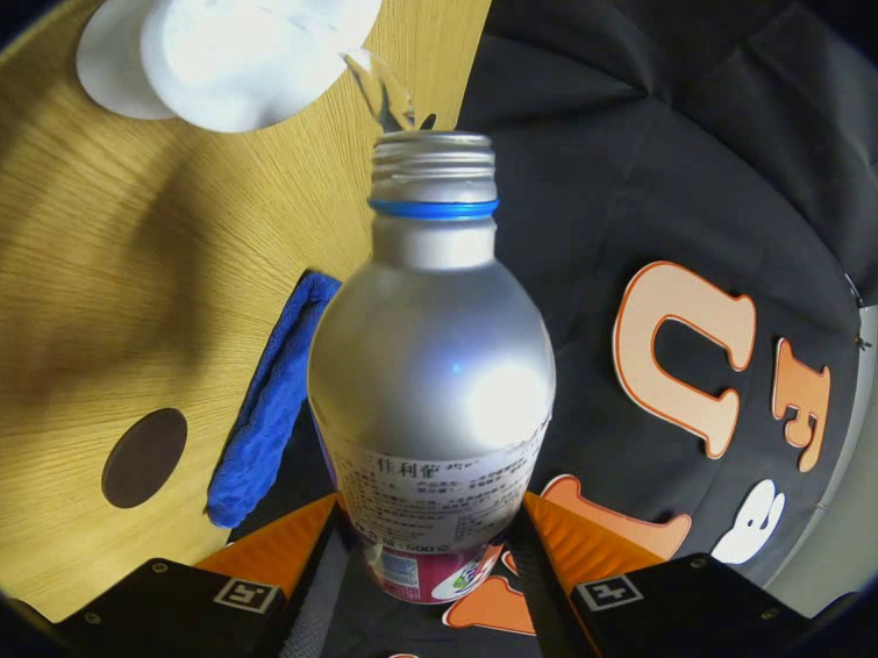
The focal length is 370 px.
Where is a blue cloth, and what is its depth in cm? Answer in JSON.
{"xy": [278, 401], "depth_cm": 32.6}
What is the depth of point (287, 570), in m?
0.08
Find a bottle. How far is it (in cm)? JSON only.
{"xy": [434, 358], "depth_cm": 7.0}
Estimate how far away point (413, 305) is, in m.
0.07
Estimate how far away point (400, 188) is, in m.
0.07
